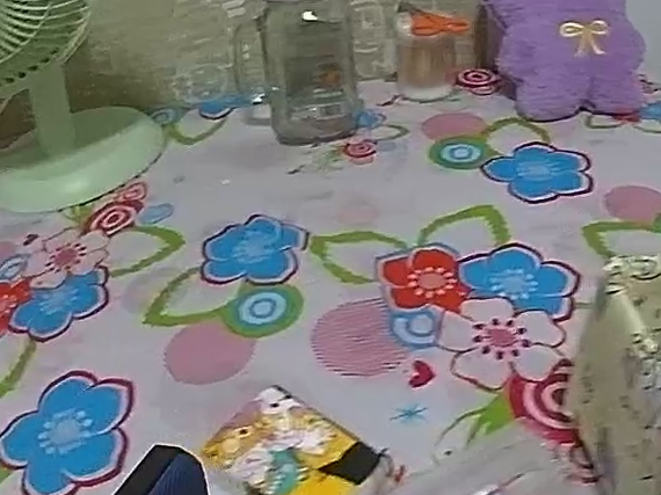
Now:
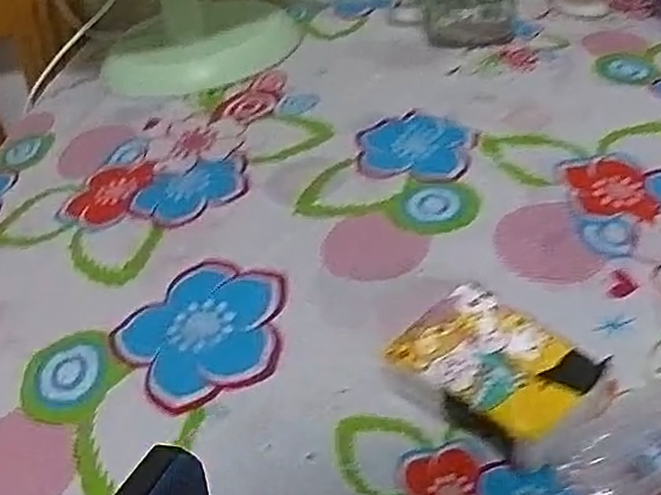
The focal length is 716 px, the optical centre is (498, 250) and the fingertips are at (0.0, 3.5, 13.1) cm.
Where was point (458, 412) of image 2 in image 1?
out of view
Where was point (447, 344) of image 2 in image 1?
[247, 444]
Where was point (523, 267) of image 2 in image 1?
[335, 363]
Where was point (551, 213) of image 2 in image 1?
[366, 309]
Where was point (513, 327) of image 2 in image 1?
[306, 425]
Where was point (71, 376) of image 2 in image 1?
out of view
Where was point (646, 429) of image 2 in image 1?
out of view
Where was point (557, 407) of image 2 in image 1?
out of view
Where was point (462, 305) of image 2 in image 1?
[264, 407]
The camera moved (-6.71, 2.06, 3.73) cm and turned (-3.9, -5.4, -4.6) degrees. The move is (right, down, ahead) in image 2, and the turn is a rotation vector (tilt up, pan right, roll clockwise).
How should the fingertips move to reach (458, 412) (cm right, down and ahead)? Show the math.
Same point in image 1: out of view, so can't triangulate
Estimated depth ≈ 26.5 cm
Right of the camera = (x − centre x) × depth / focal length = (458 − 498) × 26.5 / 716 = -1.5 cm
Down from the camera = (y − centre y) × depth / focal length = (412 − 250) × 26.5 / 716 = 6.0 cm
From the fingertips = (right, down, depth) − fingertips = (-1.5, 6.0, 26.5) − (0.0, 3.5, 13.1) = (-1.5, 2.5, 13.4) cm
Is that point where the fingertips would close? no
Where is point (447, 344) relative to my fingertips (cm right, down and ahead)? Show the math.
Same point in image 1: (247, 444)
Lens distortion: too large to triangulate
Estimated depth ≈ 26.6 cm
Right of the camera = (x − centre x) × depth / focal length = (447 − 498) × 26.6 / 716 = -1.9 cm
Down from the camera = (y − centre y) × depth / focal length = (344 − 250) × 26.6 / 716 = 3.5 cm
From the fingertips = (right, down, depth) − fingertips = (-1.9, 3.5, 26.6) − (0.0, 3.5, 13.1) = (-1.9, 0.0, 13.5) cm
Is that point where the fingertips would close? no
